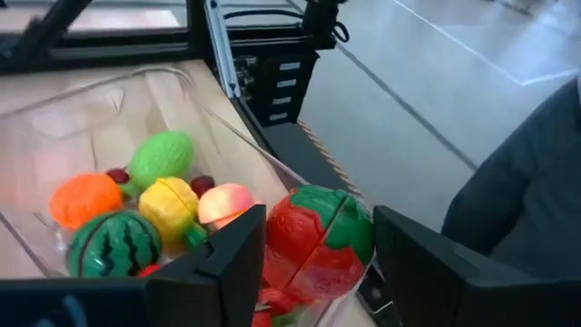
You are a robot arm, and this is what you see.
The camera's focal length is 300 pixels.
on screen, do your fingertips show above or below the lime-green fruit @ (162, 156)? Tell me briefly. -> In the photo, the fingertips are below the lime-green fruit @ (162, 156).
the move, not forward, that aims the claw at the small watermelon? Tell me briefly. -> Translate 14.1 cm to the left and 6.4 cm down.
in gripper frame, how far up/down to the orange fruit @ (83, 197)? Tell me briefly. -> Go 5.1 cm down.
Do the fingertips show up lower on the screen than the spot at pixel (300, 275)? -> No.
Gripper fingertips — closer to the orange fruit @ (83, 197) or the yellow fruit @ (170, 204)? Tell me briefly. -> That's the yellow fruit.
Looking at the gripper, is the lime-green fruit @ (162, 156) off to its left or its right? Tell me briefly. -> Left, that's it.
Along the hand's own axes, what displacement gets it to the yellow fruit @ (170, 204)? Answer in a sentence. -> The gripper should go 11.5 cm to the left, 6.1 cm down and 12.7 cm forward.
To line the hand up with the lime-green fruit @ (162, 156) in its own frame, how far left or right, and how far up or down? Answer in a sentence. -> It's 13.6 cm to the left and 3.2 cm down in the gripper's frame.
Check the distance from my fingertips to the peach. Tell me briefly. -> The peach is 16.0 cm away.
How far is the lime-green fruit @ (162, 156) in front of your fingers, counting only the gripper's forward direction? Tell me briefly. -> About 17.1 cm.
